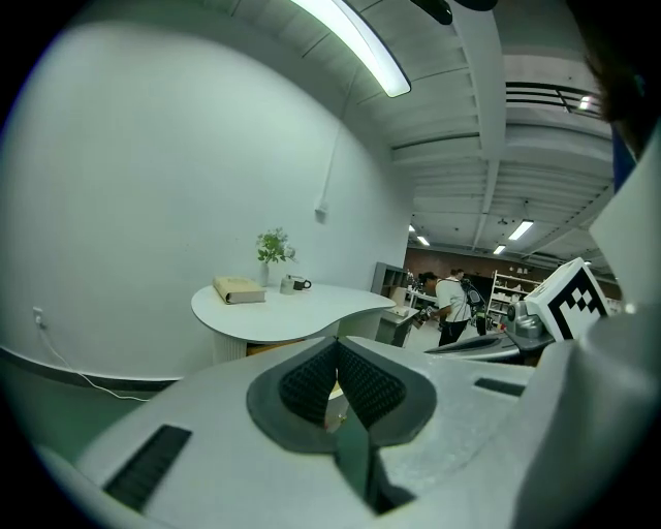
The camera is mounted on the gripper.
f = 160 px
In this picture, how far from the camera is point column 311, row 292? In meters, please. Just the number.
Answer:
0.900
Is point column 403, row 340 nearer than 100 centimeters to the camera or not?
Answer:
no
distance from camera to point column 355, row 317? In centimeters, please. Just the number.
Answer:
101.5
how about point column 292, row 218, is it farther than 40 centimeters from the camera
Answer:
yes
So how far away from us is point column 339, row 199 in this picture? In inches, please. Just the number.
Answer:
49.3
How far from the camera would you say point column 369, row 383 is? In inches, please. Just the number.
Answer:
2.7
